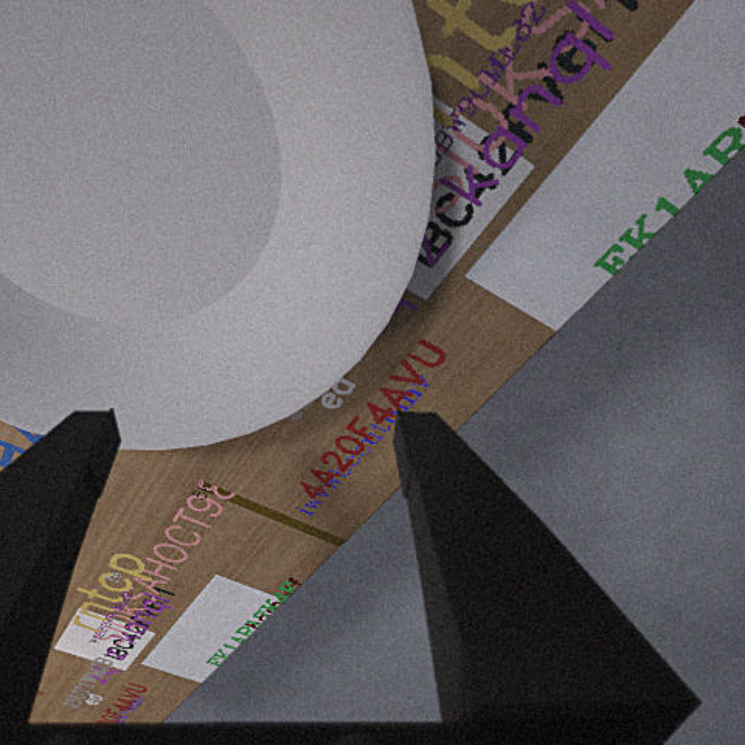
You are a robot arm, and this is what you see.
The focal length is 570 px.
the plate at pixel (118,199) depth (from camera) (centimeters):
17.6
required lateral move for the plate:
left
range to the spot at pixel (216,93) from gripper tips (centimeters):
9.4
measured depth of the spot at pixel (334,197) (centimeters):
16.5
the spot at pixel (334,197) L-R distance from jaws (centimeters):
2.0 right
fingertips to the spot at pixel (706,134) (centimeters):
15.1
